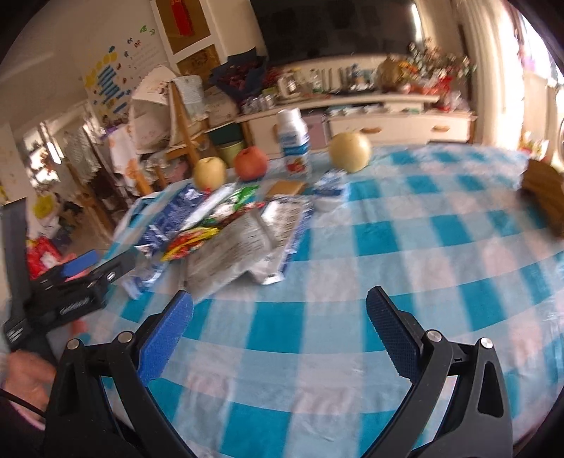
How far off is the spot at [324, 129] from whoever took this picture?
127.5 cm

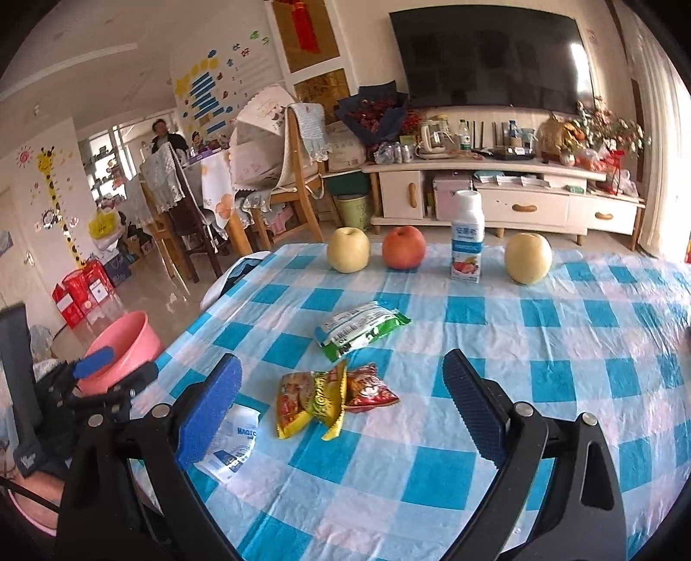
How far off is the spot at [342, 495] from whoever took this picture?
17.2 cm

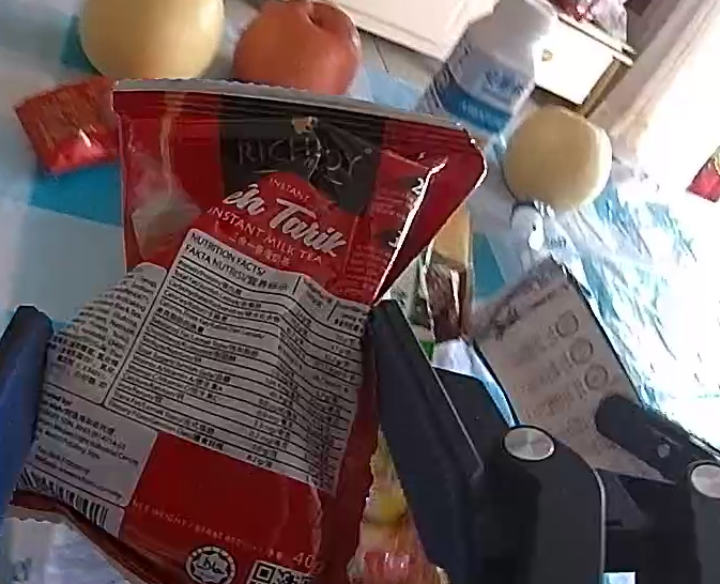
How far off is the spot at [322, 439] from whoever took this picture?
10.6 cm

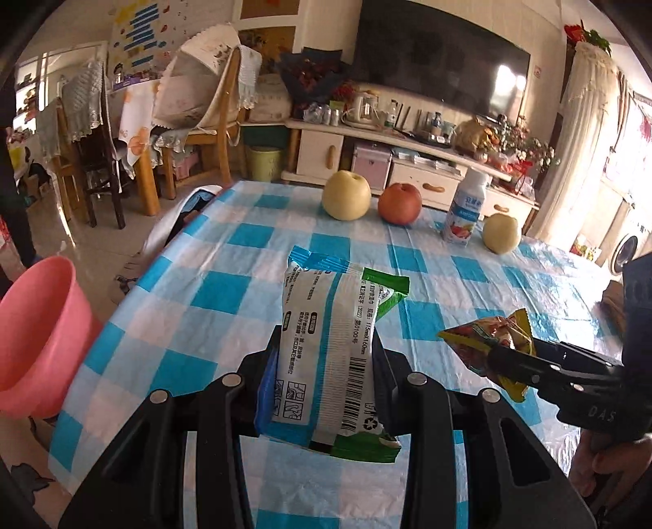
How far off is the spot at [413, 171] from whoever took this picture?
131.9 cm

